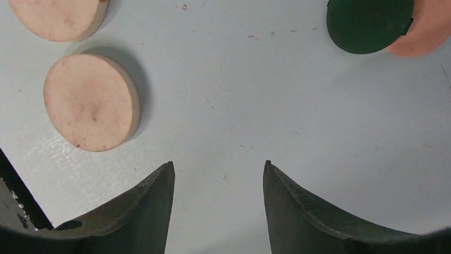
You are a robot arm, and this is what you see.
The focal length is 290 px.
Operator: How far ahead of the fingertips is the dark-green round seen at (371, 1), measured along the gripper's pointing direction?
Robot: That'd be 9.7 cm.
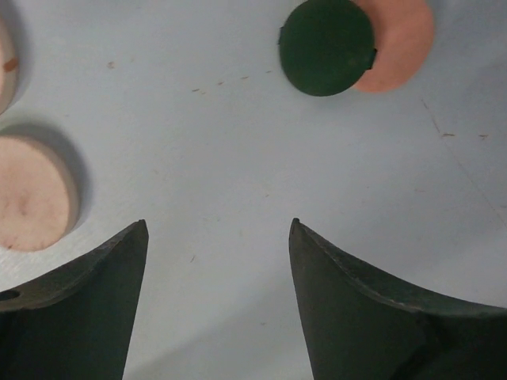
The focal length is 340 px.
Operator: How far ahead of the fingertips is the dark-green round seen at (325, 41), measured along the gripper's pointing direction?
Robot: That'd be 9.3 cm.
